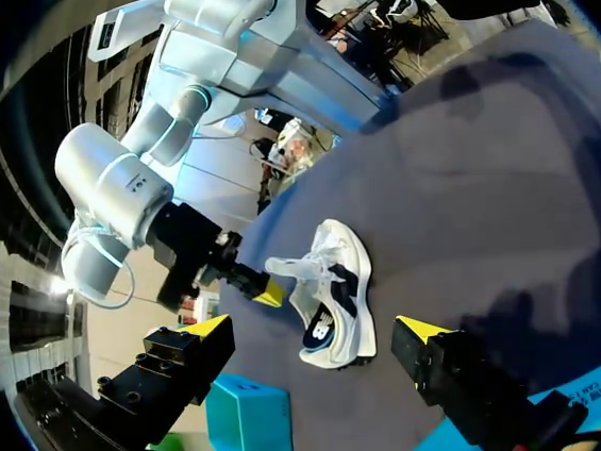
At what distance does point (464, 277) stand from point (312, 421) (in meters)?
0.45

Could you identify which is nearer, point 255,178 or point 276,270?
point 276,270

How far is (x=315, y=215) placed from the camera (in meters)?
0.60

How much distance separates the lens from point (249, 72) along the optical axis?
534 millimetres

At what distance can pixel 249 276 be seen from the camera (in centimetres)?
26.2

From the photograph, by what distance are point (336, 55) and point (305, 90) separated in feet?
0.63

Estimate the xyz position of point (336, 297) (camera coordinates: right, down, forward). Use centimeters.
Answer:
(5.6, 11.3, 33.9)

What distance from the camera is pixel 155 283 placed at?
187.6 cm

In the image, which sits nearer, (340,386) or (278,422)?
(340,386)

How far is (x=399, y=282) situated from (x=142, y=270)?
7.614ft

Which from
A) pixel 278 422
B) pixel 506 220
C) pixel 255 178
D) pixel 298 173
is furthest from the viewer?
pixel 255 178

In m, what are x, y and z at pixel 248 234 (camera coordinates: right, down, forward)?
(-0.231, 0.039, 0.977)

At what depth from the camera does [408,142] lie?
39.9 cm

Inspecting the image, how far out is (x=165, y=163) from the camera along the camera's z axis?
0.53 meters

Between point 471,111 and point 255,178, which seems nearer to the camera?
point 471,111

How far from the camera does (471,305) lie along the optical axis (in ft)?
0.74

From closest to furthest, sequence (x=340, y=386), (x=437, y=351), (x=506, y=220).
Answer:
(x=437, y=351) → (x=506, y=220) → (x=340, y=386)

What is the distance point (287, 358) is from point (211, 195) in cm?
237.7

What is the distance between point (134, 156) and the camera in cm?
21.4

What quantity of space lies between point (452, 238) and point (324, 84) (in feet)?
2.30

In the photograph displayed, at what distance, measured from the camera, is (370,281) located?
38.8cm

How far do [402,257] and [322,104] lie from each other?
67.2 centimetres

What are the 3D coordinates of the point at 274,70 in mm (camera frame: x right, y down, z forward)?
(-88, -490, 587)
